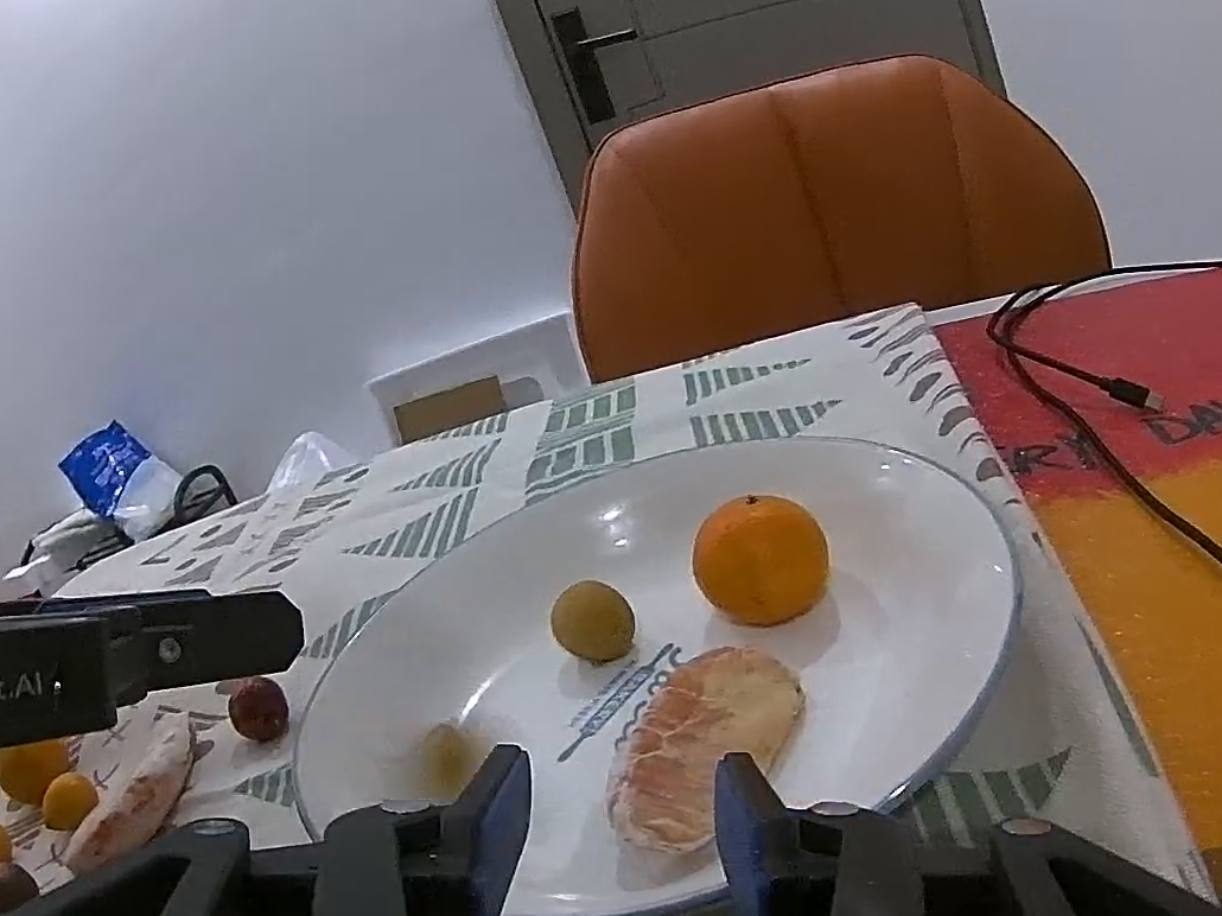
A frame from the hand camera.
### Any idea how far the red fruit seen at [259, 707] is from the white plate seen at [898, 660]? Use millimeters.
232 mm

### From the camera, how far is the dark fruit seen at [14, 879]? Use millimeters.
257 mm

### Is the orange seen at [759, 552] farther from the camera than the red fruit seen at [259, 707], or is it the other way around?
the red fruit

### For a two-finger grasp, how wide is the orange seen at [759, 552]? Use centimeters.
4.2 cm

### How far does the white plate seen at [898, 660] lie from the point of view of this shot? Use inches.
8.8 in

